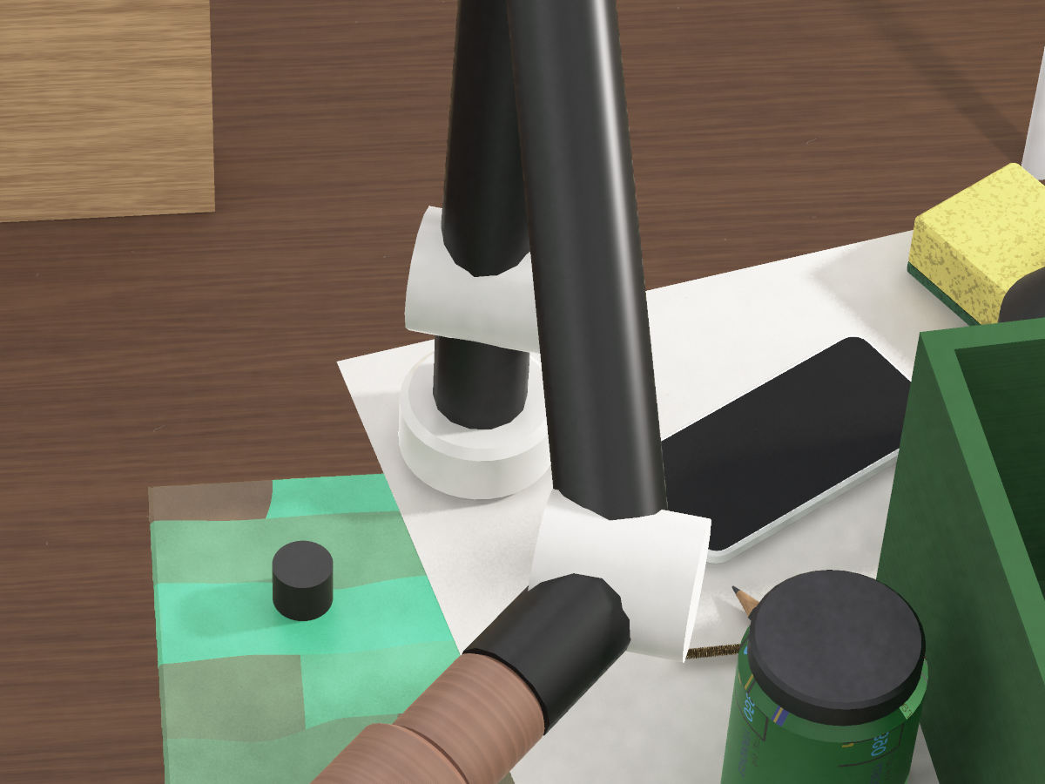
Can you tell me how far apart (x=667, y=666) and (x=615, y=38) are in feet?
1.106

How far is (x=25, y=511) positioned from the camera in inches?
114.87

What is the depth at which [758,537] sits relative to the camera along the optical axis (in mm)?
1733

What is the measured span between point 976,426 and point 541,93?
24.4 centimetres

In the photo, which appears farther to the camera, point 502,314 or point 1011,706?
point 502,314

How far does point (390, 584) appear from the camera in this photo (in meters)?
1.713

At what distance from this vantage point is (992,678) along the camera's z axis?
154.8cm

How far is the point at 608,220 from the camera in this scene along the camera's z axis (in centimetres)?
145.1

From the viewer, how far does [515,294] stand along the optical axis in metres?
1.658

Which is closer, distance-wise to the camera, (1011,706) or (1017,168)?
(1011,706)

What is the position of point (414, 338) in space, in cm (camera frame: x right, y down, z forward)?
(-8.7, -4.3, 305.5)

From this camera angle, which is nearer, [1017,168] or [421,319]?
[421,319]

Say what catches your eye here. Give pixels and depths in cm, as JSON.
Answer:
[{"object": "jar", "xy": [827, 685], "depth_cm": 152.4}]

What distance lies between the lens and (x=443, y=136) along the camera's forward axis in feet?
10.533

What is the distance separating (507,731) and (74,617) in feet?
4.943

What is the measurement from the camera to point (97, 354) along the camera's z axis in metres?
3.029

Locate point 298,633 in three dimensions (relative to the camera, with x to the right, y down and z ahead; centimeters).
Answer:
(-10.0, 10.8, 169.2)

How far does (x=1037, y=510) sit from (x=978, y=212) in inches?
7.98
